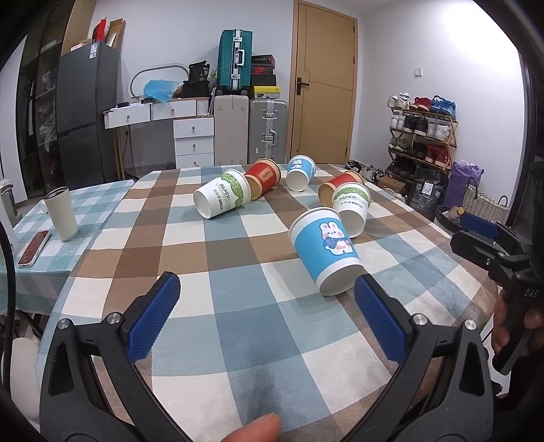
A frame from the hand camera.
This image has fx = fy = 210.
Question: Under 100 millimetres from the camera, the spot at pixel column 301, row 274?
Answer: No.

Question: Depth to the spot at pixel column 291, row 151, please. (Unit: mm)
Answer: 2474

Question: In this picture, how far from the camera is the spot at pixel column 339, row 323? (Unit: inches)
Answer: 7.1

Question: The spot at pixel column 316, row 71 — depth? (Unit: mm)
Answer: 2066

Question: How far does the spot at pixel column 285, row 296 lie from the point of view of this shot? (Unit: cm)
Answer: 21.5

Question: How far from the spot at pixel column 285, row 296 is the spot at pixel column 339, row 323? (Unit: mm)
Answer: 66

